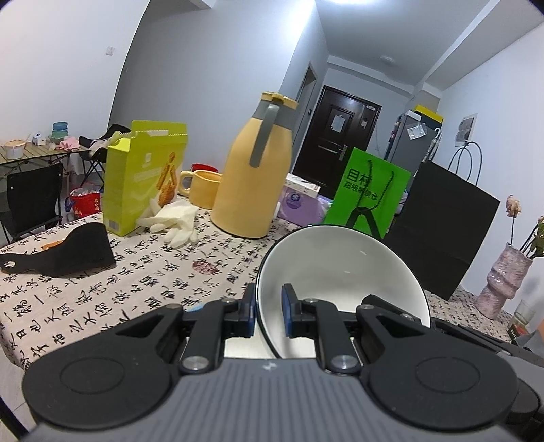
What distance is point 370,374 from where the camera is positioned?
0.054m

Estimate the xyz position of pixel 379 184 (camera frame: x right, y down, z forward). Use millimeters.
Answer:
(298, -116, 650)

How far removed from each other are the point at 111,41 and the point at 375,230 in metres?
2.848

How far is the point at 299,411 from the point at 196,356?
0.034m

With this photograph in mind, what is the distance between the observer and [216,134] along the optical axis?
3031 millimetres

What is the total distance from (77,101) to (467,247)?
2982 mm

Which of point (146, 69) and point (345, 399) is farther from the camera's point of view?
point (146, 69)

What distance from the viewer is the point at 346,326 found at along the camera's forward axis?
94mm

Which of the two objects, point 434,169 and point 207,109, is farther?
point 207,109

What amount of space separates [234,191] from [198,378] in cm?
50.7

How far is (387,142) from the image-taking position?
450.6 centimetres

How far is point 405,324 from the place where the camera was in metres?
0.081

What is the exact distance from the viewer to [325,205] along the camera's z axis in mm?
737

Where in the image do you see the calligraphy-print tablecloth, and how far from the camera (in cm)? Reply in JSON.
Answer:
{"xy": [135, 289], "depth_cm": 31.5}

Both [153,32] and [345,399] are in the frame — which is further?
[153,32]

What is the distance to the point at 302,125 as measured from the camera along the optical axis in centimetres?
464.7

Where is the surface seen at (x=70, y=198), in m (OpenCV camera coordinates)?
(-1.516, -0.216, 1.478)

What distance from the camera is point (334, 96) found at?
460.1cm
